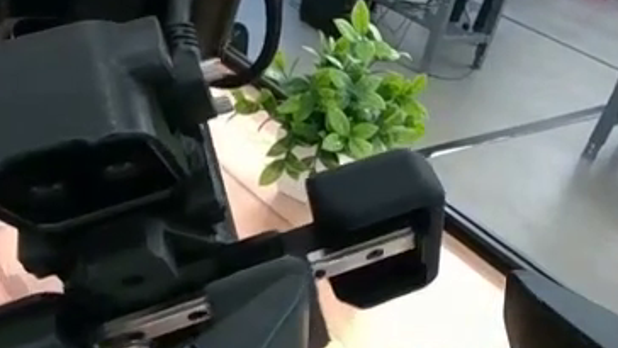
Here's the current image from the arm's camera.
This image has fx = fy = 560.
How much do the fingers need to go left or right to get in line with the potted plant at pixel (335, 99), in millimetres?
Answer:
left 37
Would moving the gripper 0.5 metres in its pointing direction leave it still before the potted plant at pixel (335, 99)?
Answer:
no
